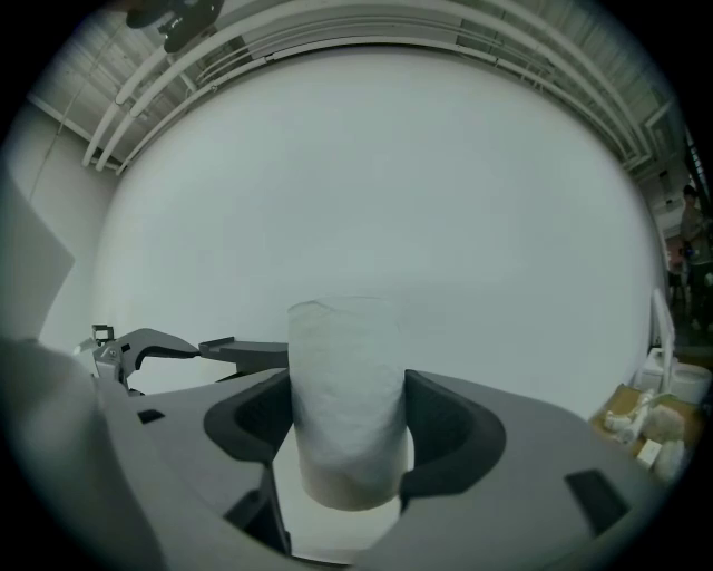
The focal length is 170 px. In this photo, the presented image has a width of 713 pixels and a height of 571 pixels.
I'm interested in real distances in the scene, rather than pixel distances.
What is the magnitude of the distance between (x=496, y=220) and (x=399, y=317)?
0.290 m

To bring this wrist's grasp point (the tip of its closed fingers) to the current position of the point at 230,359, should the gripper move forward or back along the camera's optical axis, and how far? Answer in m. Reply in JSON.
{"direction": "forward", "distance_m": 0.082}

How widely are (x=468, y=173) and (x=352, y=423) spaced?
1.506ft

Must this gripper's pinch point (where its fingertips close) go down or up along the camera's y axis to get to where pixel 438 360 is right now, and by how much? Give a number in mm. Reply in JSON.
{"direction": "down", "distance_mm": 75}

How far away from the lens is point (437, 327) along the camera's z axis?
0.263 meters

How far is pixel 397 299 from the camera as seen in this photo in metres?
0.270

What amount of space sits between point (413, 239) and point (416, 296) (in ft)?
0.323

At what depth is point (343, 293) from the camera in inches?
10.86

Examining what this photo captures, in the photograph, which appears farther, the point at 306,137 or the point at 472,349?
the point at 306,137

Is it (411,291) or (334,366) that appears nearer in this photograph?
(334,366)

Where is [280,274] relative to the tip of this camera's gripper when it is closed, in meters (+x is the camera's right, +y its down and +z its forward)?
(-0.129, -0.073, 0.180)

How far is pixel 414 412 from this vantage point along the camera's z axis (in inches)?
2.80

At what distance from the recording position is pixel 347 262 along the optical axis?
11.05 inches

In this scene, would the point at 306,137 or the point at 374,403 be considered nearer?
the point at 374,403

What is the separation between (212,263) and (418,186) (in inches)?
18.13

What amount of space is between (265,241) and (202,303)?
0.212m

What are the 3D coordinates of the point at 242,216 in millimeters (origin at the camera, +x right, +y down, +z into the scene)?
(-246, -149, 308)

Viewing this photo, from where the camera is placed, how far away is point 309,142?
0.315m

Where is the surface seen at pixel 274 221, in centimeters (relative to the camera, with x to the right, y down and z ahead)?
(-15.9, -12.6, 29.9)

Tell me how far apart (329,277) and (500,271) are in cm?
32.6

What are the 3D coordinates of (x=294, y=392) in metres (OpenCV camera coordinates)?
(-0.033, 0.056, 0.078)

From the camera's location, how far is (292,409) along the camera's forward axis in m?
0.078

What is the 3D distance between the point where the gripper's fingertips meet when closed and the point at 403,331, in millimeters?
182

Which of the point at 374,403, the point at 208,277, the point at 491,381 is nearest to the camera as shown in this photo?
the point at 374,403

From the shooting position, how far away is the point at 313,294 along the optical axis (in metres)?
0.280

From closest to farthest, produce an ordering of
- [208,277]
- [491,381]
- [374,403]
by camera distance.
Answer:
1. [374,403]
2. [491,381]
3. [208,277]

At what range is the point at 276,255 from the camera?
0.290 m
